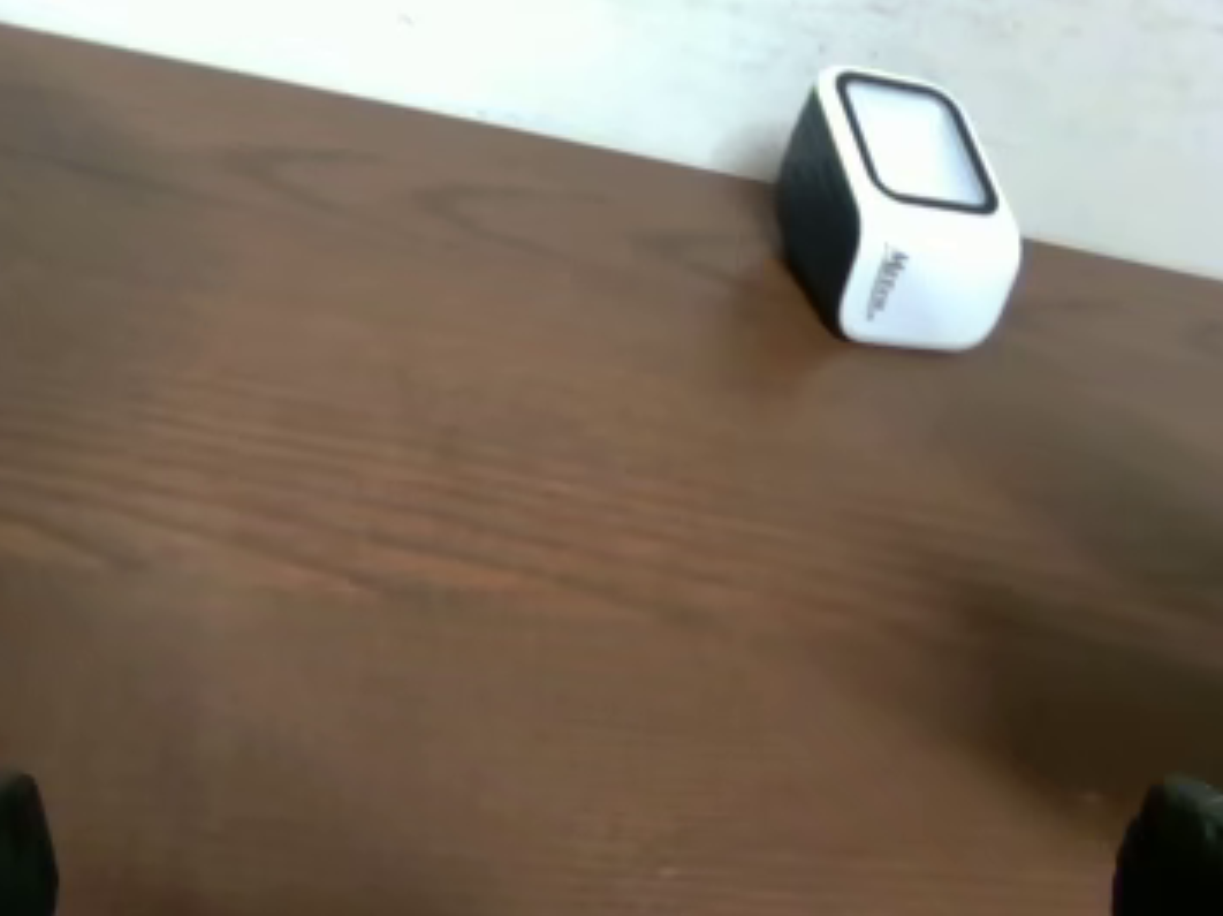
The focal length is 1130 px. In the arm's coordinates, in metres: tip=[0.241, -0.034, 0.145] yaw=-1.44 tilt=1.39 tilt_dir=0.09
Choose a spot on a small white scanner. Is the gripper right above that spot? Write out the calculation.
Small white scanner: pixel (903, 243)
Where the gripper would land: below the picture
Error right in the picture ~ 0.170 m
Error up in the picture ~ 0.384 m
Picture right, in the arm's axes = (cos(yaw), sin(yaw)) = (cos(-1.44), sin(-1.44)) = (0.130, -0.991)
Picture up, in the arm's axes = (-sin(yaw), cos(yaw)) = (0.991, 0.130)
Move = error right * picture right + error up * picture up = 0.170 * (0.130, -0.991) + 0.384 * (0.991, 0.130) = (0.403, -0.119) m
New position = tip + move = (0.241, -0.034) + (0.403, -0.119) = (0.644, -0.153) m
Length of the move = sqrt(0.403**2 + (-0.119)**2) = 0.420 m
Lined up (within 0.02 m)? 0.420 >= 0.02, so no
